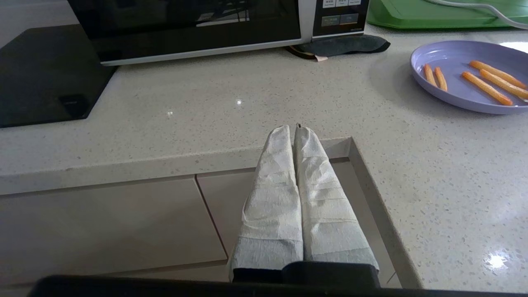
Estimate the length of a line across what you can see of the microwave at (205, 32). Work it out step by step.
Real size ≈ 47.7 cm
Edges: (85, 32), (362, 32)
Apparent size = 362 - 85 = 277 px
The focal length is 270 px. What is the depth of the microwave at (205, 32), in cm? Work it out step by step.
Depth = focal length · real size / apparent size = 270 · 47.7 / 277 = 46.5 cm
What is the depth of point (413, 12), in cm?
57.4
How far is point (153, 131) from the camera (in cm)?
38.3
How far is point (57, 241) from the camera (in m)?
0.439
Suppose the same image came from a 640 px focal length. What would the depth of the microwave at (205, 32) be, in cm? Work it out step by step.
Depth = focal length · real size / apparent size = 640 · 47.7 / 277 = 110.2 cm
